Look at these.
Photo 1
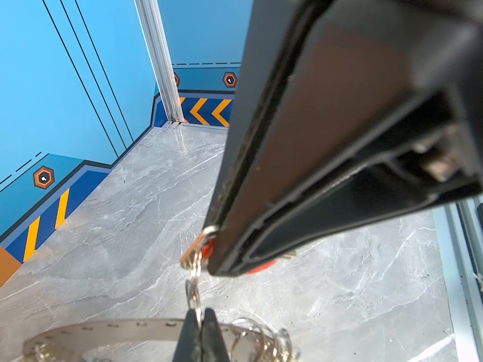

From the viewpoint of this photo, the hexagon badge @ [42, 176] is 46.2 centimeters away.
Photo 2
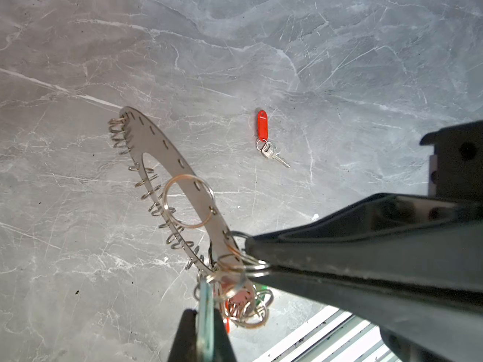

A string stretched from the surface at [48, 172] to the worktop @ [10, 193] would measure 6.1 centimeters.
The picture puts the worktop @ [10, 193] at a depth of 31.7 centimeters.
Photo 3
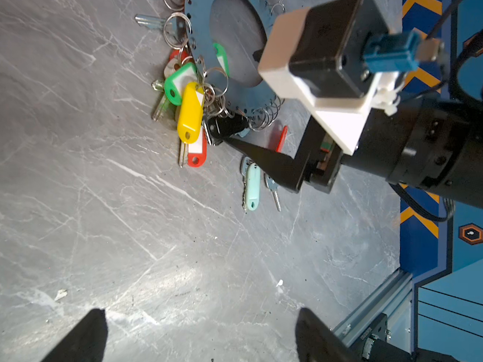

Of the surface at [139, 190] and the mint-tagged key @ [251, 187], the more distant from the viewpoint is the mint-tagged key @ [251, 187].
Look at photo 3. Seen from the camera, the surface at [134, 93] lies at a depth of 18.0 centimeters.
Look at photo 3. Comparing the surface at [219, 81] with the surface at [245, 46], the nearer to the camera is the surface at [219, 81].
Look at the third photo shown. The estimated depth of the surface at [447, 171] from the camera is 17.8 centimeters.
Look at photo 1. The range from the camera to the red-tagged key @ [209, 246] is 8.4 centimeters.
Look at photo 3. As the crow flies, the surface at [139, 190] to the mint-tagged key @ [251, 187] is 12.6 centimeters.
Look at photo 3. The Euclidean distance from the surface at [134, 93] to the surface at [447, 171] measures 21.6 centimeters.
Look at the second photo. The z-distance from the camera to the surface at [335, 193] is 44.1 centimeters.
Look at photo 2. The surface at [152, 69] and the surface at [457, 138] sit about 38.4 centimeters from each other.
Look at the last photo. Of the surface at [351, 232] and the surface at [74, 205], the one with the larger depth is the surface at [351, 232].
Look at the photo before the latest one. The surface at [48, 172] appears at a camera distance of 33.3 centimeters.
